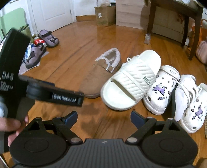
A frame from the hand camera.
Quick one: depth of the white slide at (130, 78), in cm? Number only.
23.9
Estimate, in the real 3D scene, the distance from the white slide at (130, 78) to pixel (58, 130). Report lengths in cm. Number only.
21.0
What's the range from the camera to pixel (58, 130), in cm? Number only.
6.7
